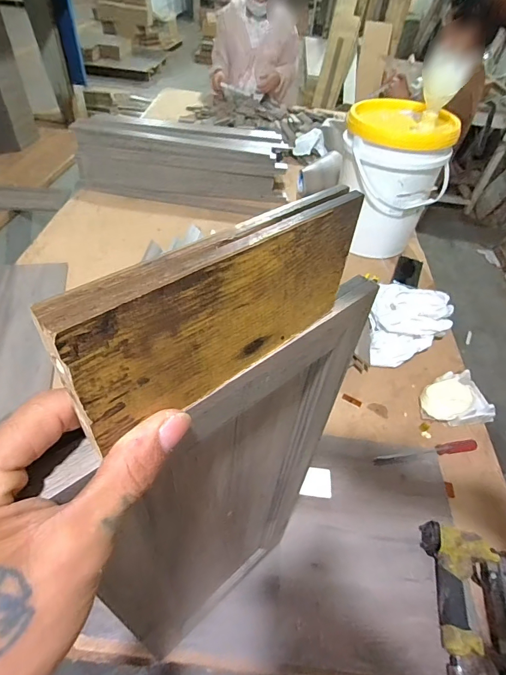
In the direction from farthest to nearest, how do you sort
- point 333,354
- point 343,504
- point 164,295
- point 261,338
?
1. point 343,504
2. point 333,354
3. point 261,338
4. point 164,295

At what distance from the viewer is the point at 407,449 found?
77.4 centimetres

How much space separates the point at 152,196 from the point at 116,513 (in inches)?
55.58

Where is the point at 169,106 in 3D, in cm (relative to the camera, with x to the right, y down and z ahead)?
(-42.4, -117.7, 194.4)

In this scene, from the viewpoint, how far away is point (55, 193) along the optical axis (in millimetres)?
2193

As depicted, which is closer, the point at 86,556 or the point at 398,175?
the point at 86,556

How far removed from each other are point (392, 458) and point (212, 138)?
1.26 m

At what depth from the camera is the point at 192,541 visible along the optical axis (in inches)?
13.08

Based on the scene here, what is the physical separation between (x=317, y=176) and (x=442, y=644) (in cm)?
138.8

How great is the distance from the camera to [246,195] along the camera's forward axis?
4.767ft

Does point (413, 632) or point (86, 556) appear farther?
point (413, 632)

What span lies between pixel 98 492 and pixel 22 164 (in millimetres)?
2764

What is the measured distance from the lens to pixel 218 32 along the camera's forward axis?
2.01 m

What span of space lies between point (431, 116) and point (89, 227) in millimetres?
1024

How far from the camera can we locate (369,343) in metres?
0.92

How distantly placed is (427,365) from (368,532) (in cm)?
44.3

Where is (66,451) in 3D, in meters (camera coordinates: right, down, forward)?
(-0.079, 0.048, 0.162)

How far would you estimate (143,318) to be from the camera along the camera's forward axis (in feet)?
0.42

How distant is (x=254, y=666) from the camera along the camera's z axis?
53.7cm

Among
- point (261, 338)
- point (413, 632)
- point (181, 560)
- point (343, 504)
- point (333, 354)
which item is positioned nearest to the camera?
point (261, 338)

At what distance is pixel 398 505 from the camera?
0.70 meters

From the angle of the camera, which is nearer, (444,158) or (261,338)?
(261,338)

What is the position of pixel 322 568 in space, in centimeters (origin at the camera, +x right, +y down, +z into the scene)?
(11.3, 37.6, 61.9)
